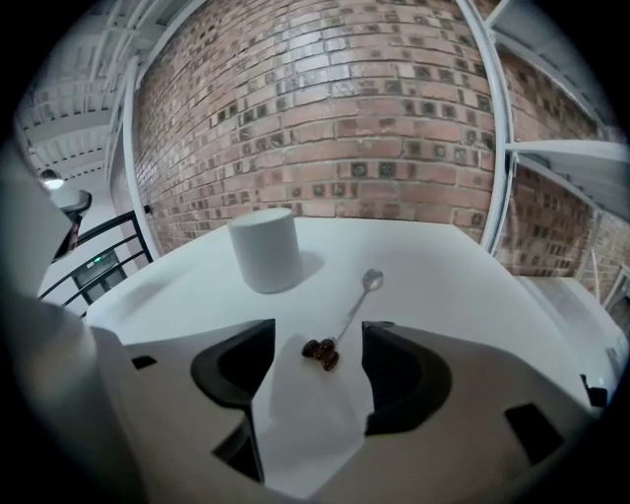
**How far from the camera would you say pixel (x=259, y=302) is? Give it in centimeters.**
16.9

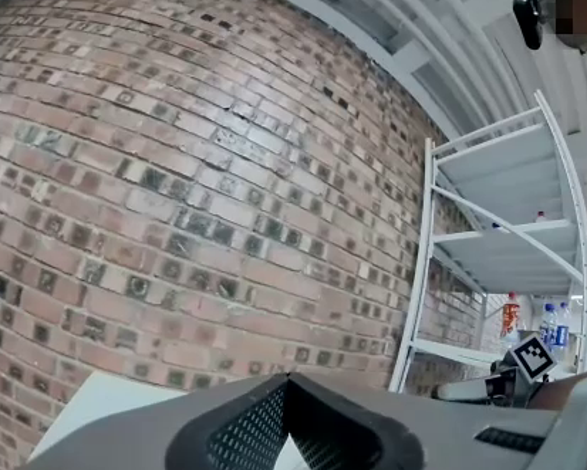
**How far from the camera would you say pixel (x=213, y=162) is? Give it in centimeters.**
52.6

